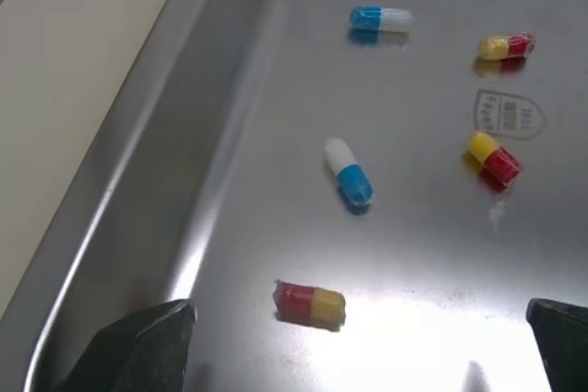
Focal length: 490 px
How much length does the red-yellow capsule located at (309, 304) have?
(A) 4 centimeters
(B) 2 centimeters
(B) 2 centimeters

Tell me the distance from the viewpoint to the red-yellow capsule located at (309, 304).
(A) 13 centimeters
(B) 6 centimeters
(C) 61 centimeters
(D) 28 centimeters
(A) 13 centimeters

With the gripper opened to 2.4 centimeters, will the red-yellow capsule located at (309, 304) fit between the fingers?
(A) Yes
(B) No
(A) Yes

